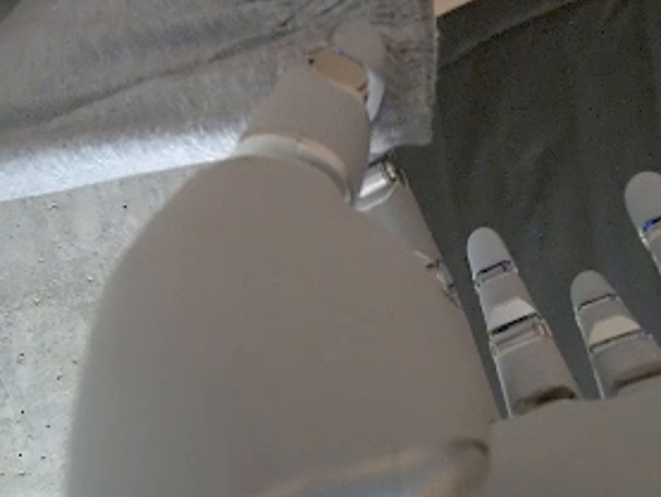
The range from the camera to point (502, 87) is 661 millimeters.
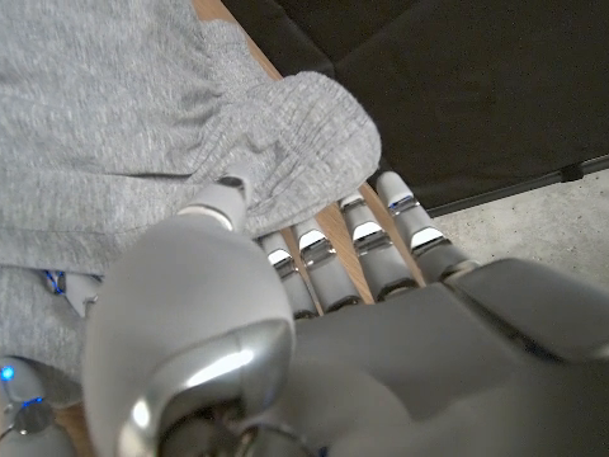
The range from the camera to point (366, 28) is 337 millimeters.
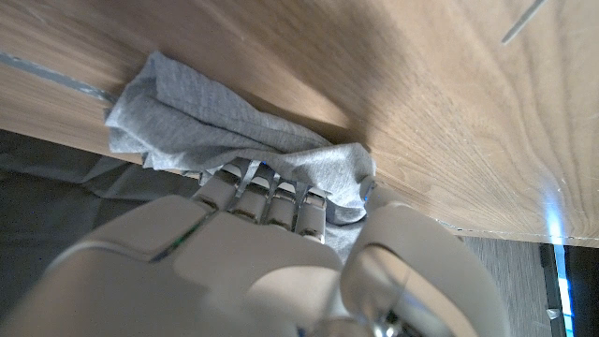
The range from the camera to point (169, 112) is 95 millimeters.
